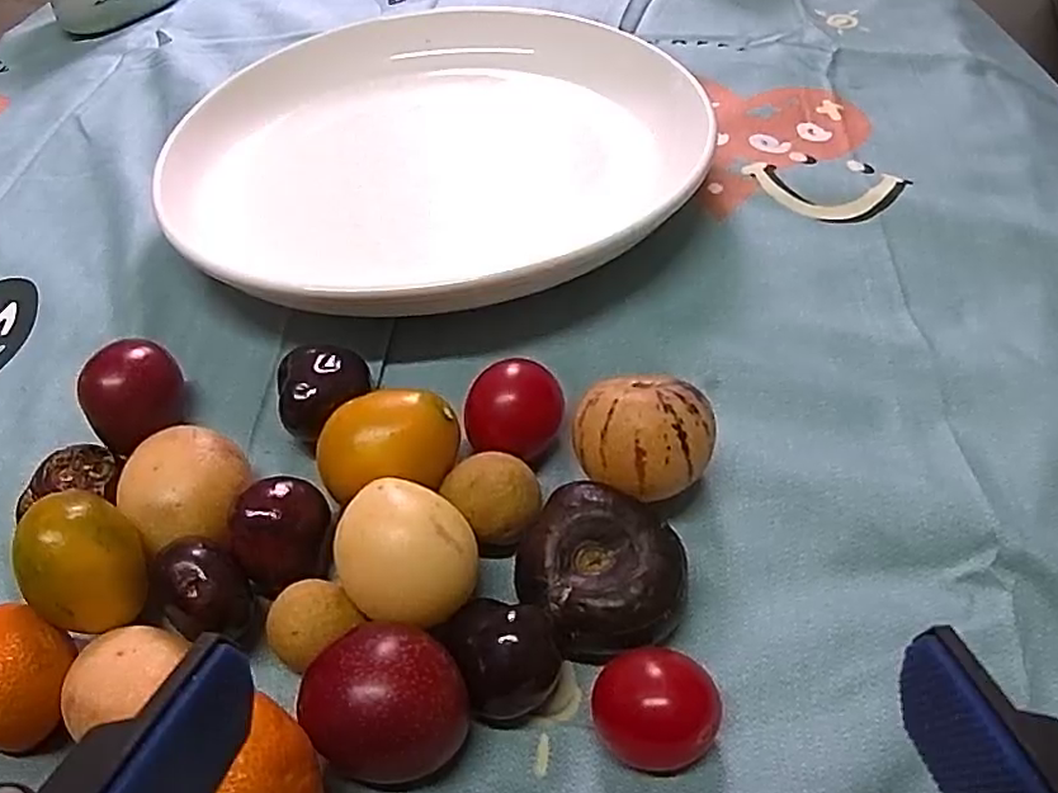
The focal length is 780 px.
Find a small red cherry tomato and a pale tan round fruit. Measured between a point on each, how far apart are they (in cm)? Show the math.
Small red cherry tomato: at (656, 706), depth ≈ 16.9 cm
Pale tan round fruit: at (402, 557), depth ≈ 18.8 cm
Difference in the image plane ≈ 6.9 cm
Depth difference = 18.8 − 16.9 = 1.9 cm
Distance = √(difference in the image plane² + depth difference²) = √(6.9² + 1.9²) = 7.2 cm
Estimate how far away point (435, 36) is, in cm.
40.3
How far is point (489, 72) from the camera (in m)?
0.400
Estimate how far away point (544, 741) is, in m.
0.183
